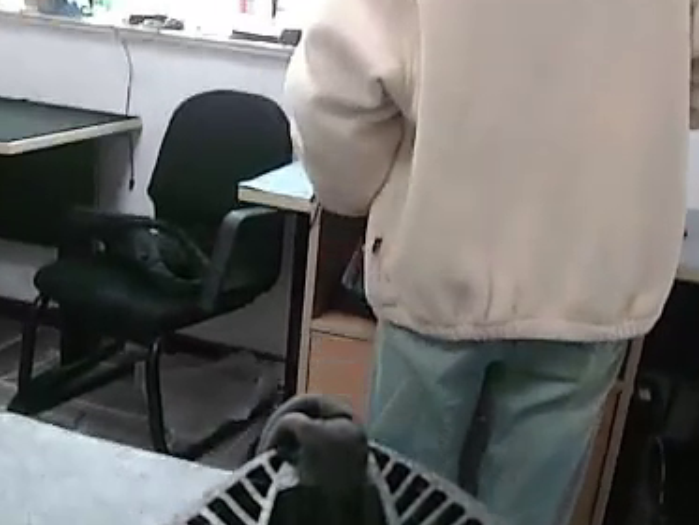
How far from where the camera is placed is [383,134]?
935mm

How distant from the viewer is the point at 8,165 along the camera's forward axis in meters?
2.479

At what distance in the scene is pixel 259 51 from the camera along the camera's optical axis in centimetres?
229.3

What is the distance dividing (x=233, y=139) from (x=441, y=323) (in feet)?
4.776

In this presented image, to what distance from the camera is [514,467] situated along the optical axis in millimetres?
1020

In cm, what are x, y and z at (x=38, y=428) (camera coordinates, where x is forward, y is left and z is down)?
(74.9, 26.8, 14.4)

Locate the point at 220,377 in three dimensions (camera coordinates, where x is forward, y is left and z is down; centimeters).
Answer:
(242.7, 36.6, 32.7)

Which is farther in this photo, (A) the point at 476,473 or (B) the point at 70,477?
(A) the point at 476,473

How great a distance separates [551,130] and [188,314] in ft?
3.946

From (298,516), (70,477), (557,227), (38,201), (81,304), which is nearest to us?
(298,516)

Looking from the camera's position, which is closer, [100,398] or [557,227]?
[557,227]

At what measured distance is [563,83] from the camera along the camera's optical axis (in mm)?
854

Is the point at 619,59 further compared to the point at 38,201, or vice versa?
the point at 38,201

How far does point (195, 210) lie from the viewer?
7.547 ft

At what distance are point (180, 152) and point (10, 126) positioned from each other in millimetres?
415

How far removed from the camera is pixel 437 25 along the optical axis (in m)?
0.846

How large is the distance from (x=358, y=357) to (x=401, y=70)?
0.751 metres

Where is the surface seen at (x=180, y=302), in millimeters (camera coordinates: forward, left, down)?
(1920, 375, 90)

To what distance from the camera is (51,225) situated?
252.3 centimetres

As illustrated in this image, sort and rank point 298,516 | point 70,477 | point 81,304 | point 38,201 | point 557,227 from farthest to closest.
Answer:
point 38,201
point 81,304
point 557,227
point 70,477
point 298,516

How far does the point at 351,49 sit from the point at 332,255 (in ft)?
2.484

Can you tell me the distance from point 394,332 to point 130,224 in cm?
125.9

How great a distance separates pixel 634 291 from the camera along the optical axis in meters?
0.923
